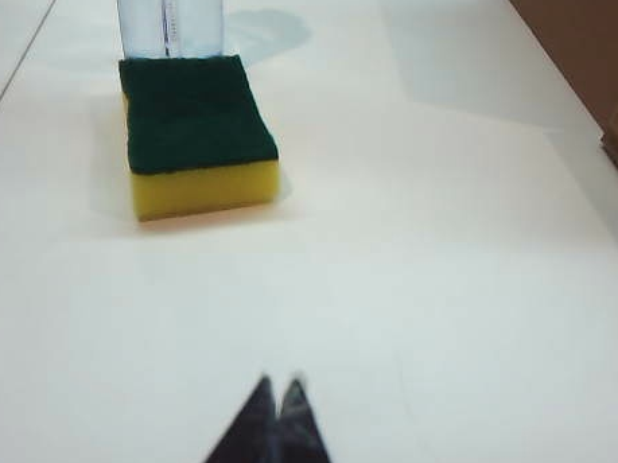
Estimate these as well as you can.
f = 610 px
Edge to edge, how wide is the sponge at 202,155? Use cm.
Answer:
6.6 centimetres.
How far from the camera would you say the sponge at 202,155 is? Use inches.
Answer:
11.5 inches.
